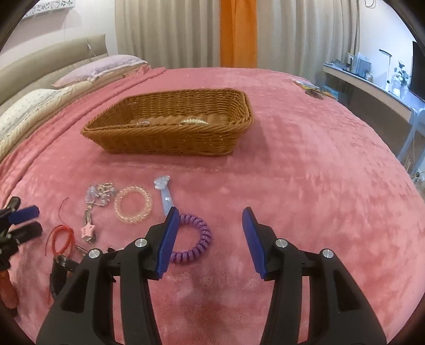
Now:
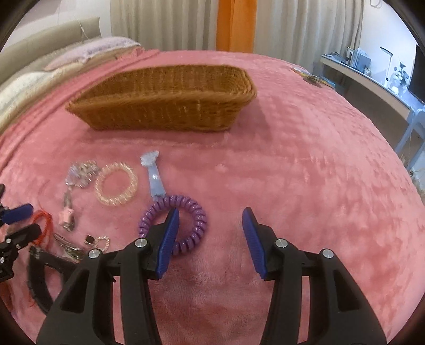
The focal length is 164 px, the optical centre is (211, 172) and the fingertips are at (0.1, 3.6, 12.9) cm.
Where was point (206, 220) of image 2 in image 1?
[210, 235]
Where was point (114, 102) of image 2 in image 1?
[126, 130]
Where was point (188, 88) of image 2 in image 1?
[194, 112]
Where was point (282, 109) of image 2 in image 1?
[283, 128]
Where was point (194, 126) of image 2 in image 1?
[199, 152]
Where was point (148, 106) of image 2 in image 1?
[158, 135]
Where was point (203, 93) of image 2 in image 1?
[206, 121]
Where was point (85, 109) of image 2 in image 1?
[100, 135]
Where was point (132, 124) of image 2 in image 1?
[144, 149]
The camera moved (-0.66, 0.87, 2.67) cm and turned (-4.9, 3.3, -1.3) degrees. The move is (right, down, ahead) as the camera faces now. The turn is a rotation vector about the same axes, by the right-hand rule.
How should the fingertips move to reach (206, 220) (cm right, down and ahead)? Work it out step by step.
Match in image 1: (210, 235)
Lens distortion: small
Corrected for the turn = (210, 235) rotated by (4.9, -3.3, 1.3) degrees = (199, 219)
Parallax in x = 199 − 206 = -7 px, too small to triangulate
Estimated depth ≈ 12.6 cm
Right of the camera = (x − centre x) × depth / focal length = (206 − 211) × 12.6 / 164 = -0.4 cm
Down from the camera = (y − centre y) × depth / focal length = (220 − 172) × 12.6 / 164 = 3.7 cm
From the fingertips = (right, down, depth) − fingertips = (-0.4, 3.7, 12.6) − (0.1, 3.6, 12.9) = (-0.5, 0.1, -0.3) cm
Would closing now pinch that exact spot? yes
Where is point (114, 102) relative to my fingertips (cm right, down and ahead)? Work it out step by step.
Match in image 1: (126, 130)
Lens distortion: too large to triangulate
Estimated depth ≈ 15.6 cm
Right of the camera ≈ -11.6 cm
Down from the camera ≈ -8.4 cm
From the fingertips = (right, down, depth) − fingertips = (-11.6, -8.4, 15.6) − (0.1, 3.6, 12.9) = (-11.7, -12.0, 2.7) cm
Would closing now pinch that exact spot? no
